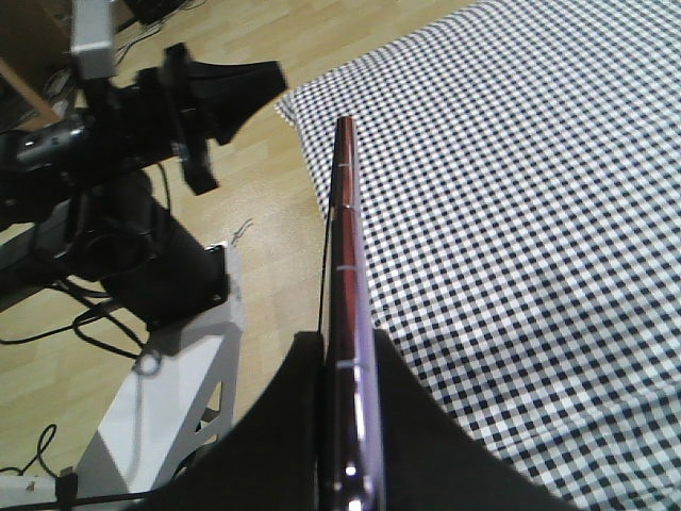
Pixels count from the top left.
The spot at column 298, row 216 lies at roughly 1712 mm from the camera.
The spot at column 176, row 428 lies at roughly 491 mm from the camera.
The spot at column 269, row 294 lies at roughly 1552 mm from the camera.
